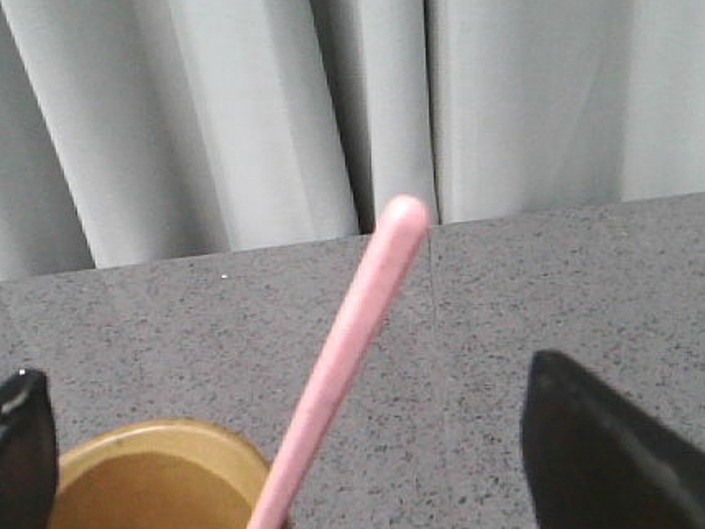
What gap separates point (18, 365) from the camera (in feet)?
1.547

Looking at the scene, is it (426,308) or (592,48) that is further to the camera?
(592,48)

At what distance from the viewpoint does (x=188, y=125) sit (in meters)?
0.530

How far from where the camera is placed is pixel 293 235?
21.29 inches

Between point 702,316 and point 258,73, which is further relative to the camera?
point 258,73

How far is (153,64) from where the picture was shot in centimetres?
51.1

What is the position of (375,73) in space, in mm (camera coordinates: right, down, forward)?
(14, -112, 468)

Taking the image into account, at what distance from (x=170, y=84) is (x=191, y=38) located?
1.89 inches

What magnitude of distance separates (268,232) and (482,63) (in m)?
0.181

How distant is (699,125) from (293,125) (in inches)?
9.80

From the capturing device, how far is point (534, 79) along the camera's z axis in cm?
48.6

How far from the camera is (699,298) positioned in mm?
429

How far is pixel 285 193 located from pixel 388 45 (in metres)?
0.121

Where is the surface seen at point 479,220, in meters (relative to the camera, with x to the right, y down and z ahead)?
(0.080, -0.028, 0.522)

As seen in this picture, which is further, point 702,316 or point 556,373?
point 702,316

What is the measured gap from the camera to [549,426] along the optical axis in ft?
0.356

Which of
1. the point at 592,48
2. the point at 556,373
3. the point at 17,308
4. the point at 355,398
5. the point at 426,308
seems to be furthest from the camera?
the point at 17,308

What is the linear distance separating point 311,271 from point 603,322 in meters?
0.171

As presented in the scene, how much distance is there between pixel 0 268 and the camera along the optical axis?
56.6 centimetres

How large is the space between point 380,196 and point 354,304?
0.379 metres

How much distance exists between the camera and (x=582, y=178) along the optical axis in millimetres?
538

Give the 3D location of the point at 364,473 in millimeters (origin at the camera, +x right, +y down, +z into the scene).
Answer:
(4, 92, 369)

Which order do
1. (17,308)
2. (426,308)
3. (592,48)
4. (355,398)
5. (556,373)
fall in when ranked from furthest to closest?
(17,308), (592,48), (426,308), (355,398), (556,373)
